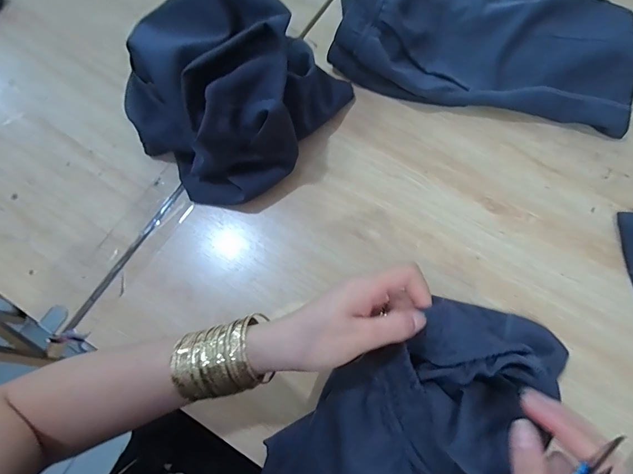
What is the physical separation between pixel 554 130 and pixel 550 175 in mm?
64

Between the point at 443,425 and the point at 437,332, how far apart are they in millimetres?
61

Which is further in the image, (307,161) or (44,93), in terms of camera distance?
(44,93)

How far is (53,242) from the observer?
44.9 cm

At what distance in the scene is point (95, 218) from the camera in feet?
1.470

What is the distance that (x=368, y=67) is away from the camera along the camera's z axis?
414 millimetres

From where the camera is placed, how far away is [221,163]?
0.407 meters

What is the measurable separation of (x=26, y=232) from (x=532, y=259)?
58.4 cm

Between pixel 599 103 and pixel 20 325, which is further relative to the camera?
pixel 20 325

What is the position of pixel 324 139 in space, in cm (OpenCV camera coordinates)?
(1.2, -12.1, 44.5)

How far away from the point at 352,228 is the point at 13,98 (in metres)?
0.479

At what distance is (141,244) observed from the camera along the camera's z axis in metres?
0.432

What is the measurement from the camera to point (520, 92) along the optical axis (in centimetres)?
40.6

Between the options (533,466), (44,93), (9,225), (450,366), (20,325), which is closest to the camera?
(533,466)

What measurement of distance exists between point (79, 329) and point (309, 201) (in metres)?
0.280

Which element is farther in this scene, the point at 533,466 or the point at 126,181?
the point at 126,181

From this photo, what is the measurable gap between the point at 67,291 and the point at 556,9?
667 mm

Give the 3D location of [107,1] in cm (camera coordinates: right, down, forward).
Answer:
(-30.0, -34.2, 55.3)

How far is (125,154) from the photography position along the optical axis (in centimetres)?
47.2

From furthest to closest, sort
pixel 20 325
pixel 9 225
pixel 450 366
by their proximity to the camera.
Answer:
pixel 20 325
pixel 9 225
pixel 450 366

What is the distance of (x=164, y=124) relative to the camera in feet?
1.390

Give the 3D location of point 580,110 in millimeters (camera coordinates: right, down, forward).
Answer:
(310, -148, 392)

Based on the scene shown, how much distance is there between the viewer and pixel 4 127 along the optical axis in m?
0.496
